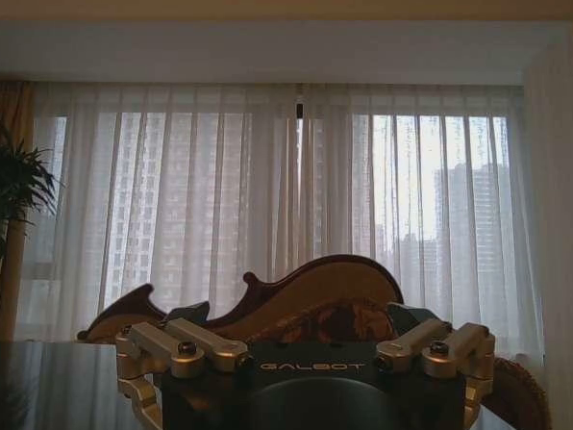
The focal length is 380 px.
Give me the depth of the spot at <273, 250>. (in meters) roughly 2.65 meters
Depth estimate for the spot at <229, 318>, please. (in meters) roughly 1.97 meters
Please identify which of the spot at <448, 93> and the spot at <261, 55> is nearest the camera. the spot at <261, 55>
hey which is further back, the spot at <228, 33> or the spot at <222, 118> the spot at <222, 118>
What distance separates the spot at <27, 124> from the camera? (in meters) roughly 2.74 meters
